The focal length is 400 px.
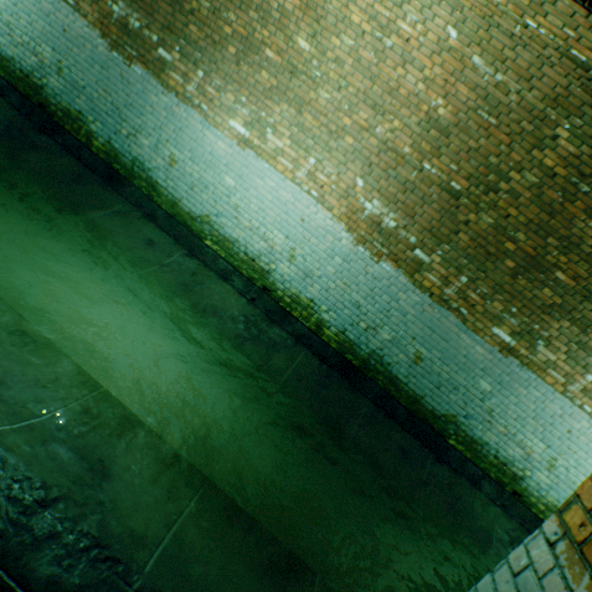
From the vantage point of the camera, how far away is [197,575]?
8.86 ft

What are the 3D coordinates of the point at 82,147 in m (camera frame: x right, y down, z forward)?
(-3.56, -2.50, 6.71)

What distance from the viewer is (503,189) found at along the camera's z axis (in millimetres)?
4937

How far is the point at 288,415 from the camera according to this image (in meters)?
5.15

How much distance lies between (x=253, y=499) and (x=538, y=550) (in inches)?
115

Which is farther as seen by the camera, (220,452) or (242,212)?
(242,212)

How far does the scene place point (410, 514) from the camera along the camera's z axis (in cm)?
504

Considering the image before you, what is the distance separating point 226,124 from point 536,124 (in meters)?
4.23

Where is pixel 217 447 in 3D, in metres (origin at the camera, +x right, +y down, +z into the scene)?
(-0.80, 1.55, 4.13)

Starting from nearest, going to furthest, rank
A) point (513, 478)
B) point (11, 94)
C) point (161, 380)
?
point (161, 380) → point (513, 478) → point (11, 94)

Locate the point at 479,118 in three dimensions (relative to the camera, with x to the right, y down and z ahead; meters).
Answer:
(2.16, -2.08, 4.56)

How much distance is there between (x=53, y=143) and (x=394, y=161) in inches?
219

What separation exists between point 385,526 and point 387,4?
235 inches

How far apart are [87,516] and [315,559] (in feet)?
7.46

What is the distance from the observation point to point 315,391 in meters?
5.86

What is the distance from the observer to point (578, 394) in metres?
5.55

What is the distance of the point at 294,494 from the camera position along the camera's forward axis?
14.0 ft

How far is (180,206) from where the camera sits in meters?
6.58

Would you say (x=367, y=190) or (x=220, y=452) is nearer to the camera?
(x=220, y=452)

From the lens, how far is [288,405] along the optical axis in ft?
17.5

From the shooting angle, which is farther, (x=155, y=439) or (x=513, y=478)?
(x=513, y=478)

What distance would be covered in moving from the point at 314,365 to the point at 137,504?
11.7ft

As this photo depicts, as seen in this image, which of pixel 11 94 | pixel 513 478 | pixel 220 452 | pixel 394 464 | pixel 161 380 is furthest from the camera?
pixel 11 94
